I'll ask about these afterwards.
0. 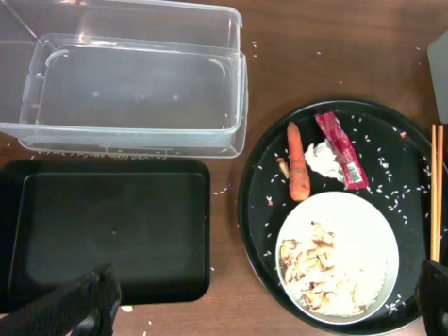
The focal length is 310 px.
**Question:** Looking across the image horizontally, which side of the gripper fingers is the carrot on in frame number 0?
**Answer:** Right.

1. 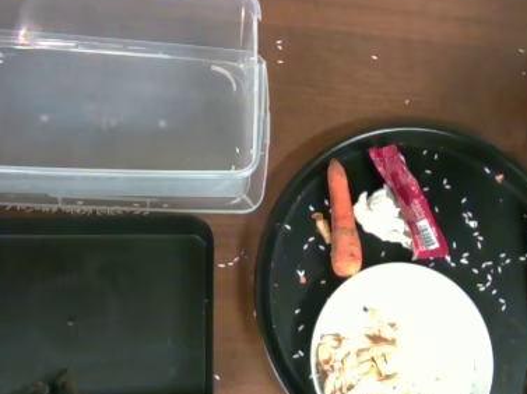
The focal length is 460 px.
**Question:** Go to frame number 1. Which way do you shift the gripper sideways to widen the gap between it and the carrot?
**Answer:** Left.

